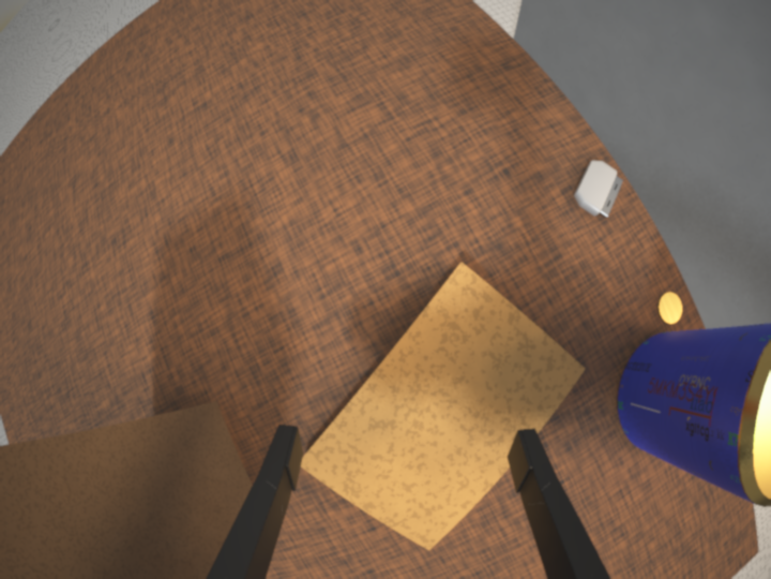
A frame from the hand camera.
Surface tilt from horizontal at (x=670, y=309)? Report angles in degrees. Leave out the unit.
0
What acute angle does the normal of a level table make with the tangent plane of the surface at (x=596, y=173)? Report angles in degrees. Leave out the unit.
85
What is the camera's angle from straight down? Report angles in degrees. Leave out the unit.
10
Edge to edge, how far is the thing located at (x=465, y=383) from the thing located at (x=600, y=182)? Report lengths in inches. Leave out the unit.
3
